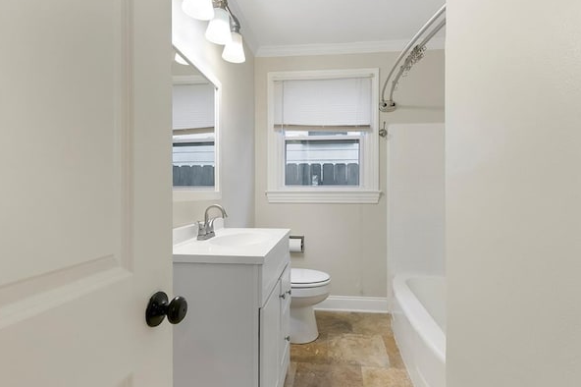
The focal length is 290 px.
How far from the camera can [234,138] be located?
2141 mm

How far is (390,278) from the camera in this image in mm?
2521

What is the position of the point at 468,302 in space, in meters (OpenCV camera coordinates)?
(0.48, 0.29, 0.78)

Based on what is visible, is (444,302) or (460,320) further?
(444,302)

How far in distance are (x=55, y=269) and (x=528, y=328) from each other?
777 mm

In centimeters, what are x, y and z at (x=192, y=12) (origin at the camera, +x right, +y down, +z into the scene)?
(-44, -82, 134)

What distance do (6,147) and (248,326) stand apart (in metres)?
0.95

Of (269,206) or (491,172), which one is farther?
(269,206)

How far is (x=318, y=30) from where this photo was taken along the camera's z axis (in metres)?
2.35

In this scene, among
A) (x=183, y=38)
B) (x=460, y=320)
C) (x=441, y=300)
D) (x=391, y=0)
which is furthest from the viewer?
(x=441, y=300)

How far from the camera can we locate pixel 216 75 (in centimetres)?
182

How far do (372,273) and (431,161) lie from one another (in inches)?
43.4

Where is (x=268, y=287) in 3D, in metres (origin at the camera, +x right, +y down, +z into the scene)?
(-0.09, 0.37, 1.17)

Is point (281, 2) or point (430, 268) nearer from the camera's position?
point (281, 2)

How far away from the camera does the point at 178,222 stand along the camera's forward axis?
4.68 feet

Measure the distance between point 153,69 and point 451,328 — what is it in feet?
3.38

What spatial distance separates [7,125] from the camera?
30 centimetres

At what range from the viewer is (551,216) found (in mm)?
491

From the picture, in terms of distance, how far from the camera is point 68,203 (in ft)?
1.19

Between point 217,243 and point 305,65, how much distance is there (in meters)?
1.87

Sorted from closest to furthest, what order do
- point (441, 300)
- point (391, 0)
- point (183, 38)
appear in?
point (183, 38)
point (391, 0)
point (441, 300)

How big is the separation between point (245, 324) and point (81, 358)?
76cm

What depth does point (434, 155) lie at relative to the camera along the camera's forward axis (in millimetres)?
2475
